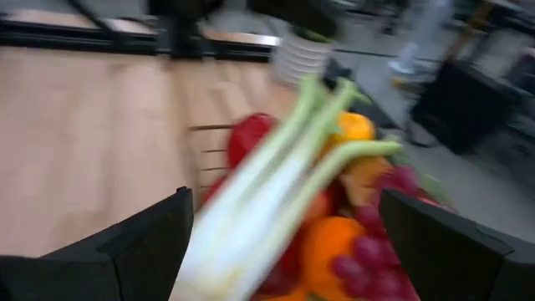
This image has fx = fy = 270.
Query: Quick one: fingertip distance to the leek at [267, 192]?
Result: Around 3.4 in to the leek at [267, 192].
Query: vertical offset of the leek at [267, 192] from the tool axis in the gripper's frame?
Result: Shift 1.6 in down.
